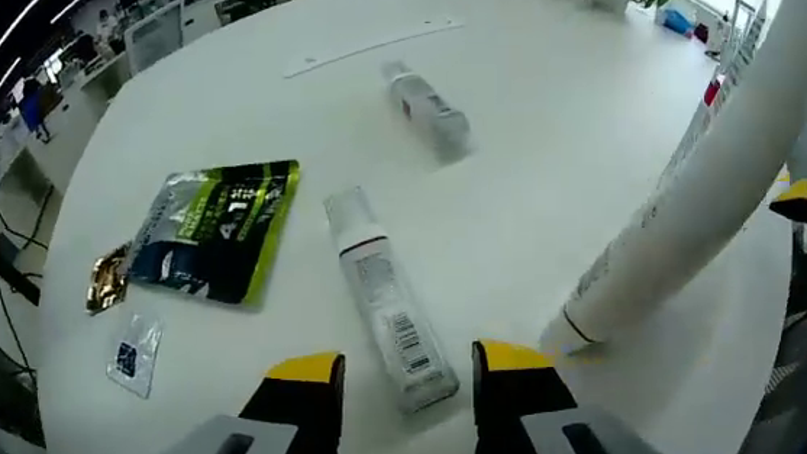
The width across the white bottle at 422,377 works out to 2.6 cm.
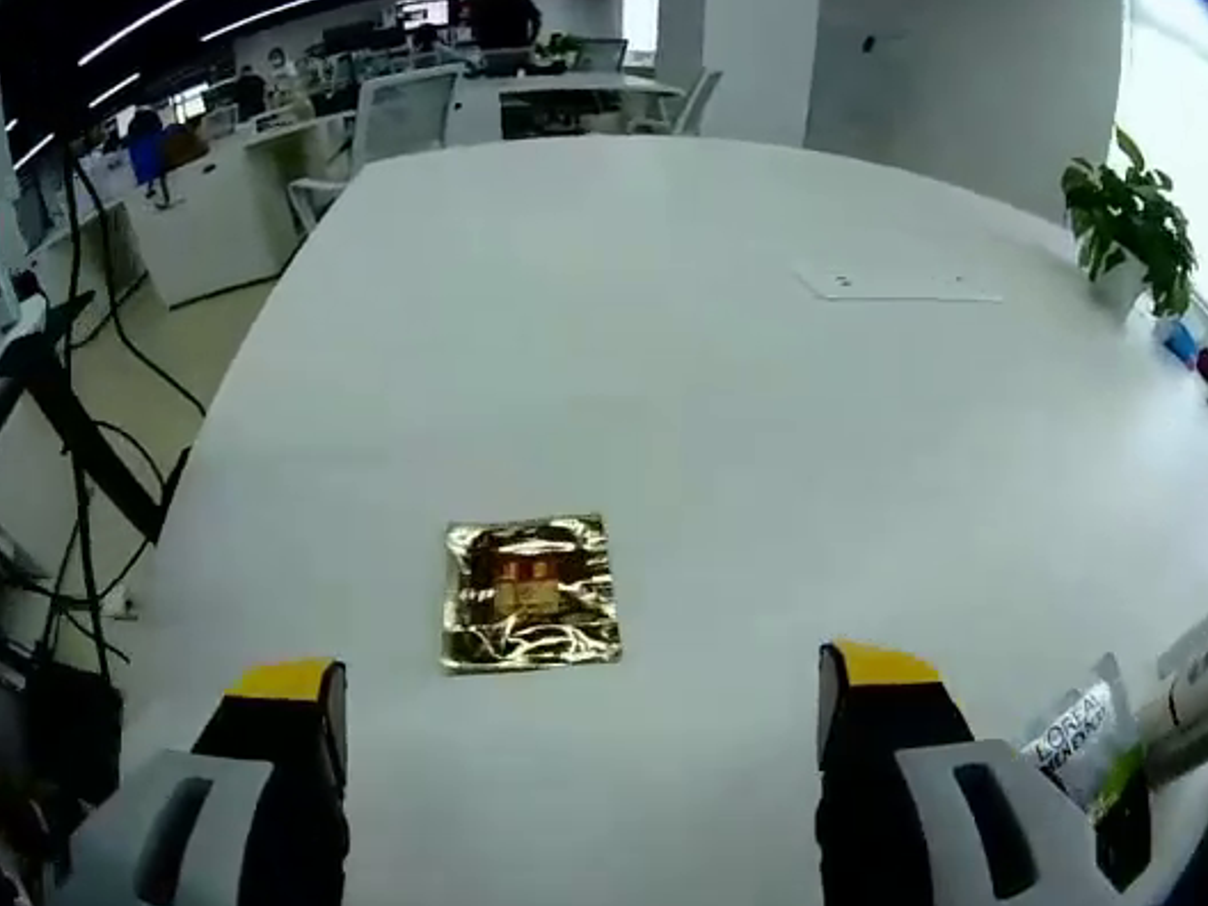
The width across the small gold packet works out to 6.3 cm.
